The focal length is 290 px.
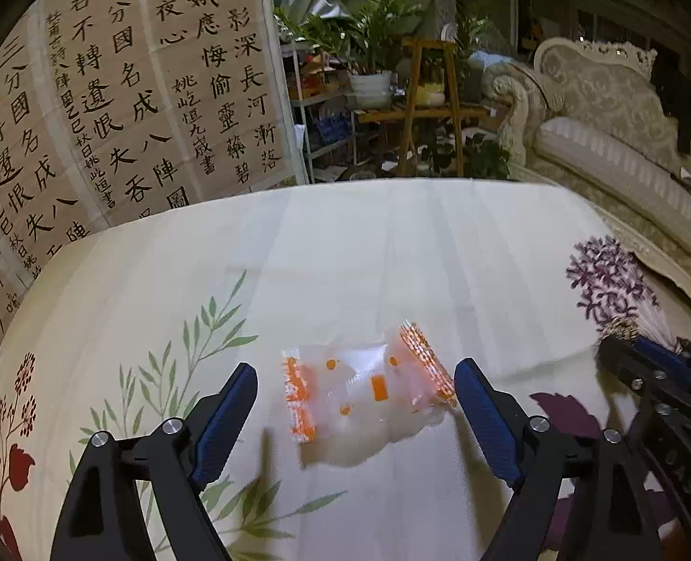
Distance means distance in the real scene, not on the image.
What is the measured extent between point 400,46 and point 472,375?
1.057 metres

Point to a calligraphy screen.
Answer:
(117,117)

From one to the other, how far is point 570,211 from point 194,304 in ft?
1.077

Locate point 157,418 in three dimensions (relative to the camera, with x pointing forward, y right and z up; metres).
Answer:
(0.122, -0.107, -0.076)

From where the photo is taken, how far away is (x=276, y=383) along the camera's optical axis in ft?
0.443

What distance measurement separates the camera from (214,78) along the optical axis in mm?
568

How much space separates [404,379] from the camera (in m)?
0.112

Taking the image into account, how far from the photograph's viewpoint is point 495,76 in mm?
1000

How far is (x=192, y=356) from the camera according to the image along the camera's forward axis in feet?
0.491

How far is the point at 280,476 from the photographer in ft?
0.337

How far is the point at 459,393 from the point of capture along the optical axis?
0.102 metres

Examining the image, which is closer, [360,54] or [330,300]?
[330,300]

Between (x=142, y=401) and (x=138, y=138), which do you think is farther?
(x=138, y=138)

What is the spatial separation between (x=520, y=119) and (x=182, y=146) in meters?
1.395

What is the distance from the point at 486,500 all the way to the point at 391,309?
0.367 ft

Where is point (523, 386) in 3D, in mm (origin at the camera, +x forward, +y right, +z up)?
(116, 88, -52)

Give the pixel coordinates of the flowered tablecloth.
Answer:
(352, 257)

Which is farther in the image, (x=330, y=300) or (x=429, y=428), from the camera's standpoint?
(x=330, y=300)

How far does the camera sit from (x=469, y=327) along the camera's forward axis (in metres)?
0.144

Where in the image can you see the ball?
(621, 328)
